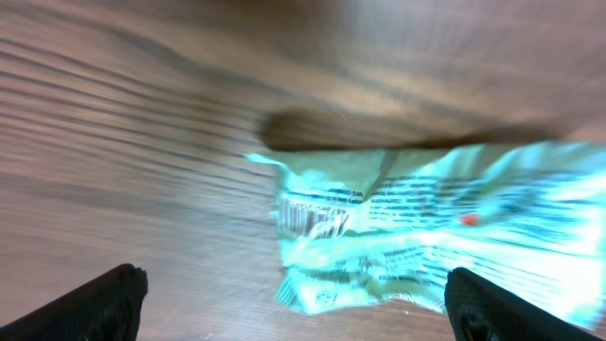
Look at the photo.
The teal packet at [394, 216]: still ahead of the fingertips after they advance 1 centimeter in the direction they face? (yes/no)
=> Yes.
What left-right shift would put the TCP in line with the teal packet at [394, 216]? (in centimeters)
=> Estimate: 3.7 centimeters right.
